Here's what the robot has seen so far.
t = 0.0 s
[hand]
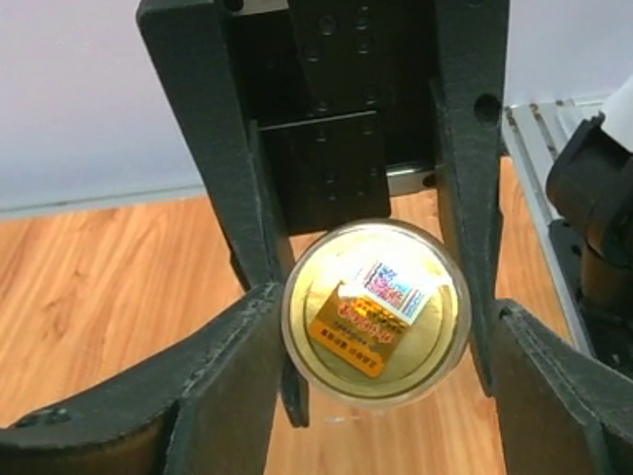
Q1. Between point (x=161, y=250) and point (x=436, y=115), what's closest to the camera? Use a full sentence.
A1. Of point (x=161, y=250) and point (x=436, y=115), nearest the camera position is point (x=436, y=115).

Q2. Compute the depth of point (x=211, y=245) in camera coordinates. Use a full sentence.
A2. From where the picture was taken, point (x=211, y=245) is about 0.634 meters away.

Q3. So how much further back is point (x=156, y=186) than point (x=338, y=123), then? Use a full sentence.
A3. The additional distance from the camera to point (x=156, y=186), beyond point (x=338, y=123), is 0.577 meters.

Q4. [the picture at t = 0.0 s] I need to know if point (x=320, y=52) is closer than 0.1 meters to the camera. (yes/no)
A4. No.

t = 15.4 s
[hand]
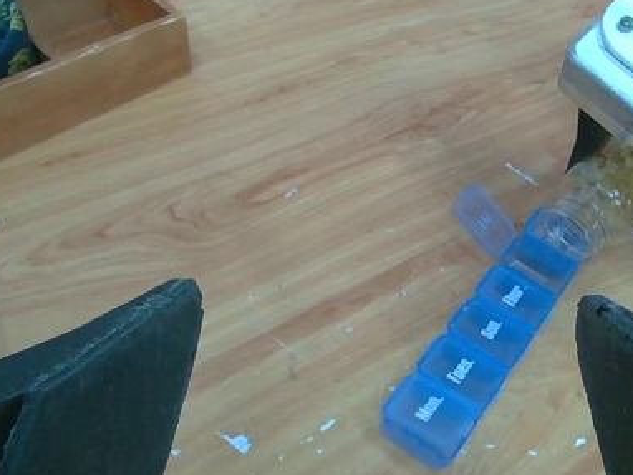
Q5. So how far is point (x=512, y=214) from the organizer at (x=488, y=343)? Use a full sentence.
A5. The 3D distance between point (x=512, y=214) and the organizer at (x=488, y=343) comes to 0.116 meters.

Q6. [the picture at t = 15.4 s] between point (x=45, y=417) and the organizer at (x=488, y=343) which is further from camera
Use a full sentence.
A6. Between the organizer at (x=488, y=343) and point (x=45, y=417), the one that lies farther from the camera is the organizer at (x=488, y=343).

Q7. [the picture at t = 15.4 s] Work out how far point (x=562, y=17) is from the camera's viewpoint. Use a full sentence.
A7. The range from the camera to point (x=562, y=17) is 0.554 meters.

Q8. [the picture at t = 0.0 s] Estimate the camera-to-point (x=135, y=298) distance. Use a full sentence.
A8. Along the camera's viewing axis, point (x=135, y=298) is 0.595 meters out.

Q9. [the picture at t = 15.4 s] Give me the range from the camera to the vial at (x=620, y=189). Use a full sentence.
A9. From the lens, the vial at (x=620, y=189) is about 0.324 meters away.

